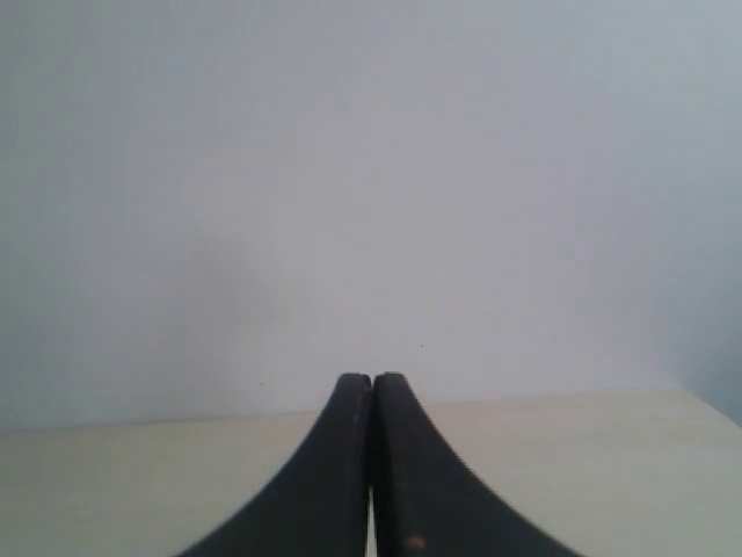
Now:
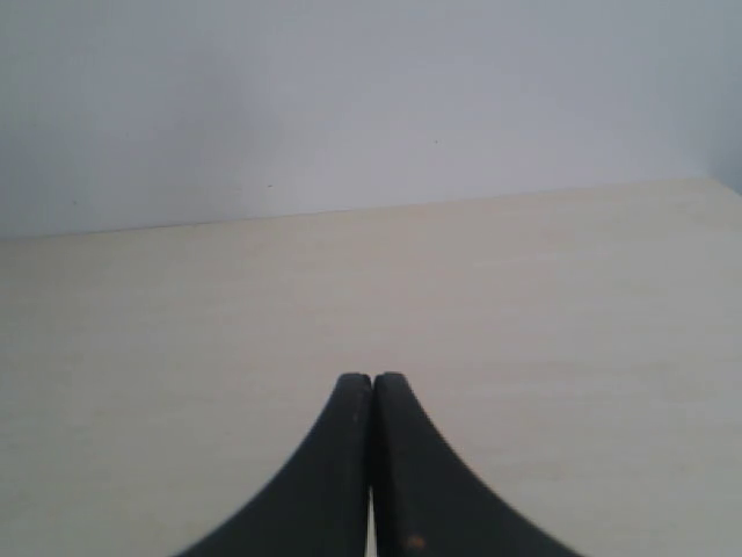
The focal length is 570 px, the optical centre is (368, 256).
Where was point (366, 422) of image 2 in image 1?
on the gripper
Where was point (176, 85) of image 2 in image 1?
[185, 292]
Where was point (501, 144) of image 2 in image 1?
[484, 352]
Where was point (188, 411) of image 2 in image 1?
out of view
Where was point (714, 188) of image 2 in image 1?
[690, 401]
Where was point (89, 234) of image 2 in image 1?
[77, 433]
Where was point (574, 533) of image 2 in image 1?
out of view
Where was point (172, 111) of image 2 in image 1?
[177, 316]
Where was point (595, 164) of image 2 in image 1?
[574, 373]
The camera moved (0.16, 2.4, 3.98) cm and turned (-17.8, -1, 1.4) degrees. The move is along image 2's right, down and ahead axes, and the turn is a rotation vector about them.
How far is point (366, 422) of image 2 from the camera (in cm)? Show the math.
Same point in image 1: it moves with the camera, so can't triangulate
Estimated depth ≈ 9.5 cm
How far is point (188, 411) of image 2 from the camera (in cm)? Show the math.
Same point in image 1: out of view, so can't triangulate
Estimated depth ≈ 42.4 cm
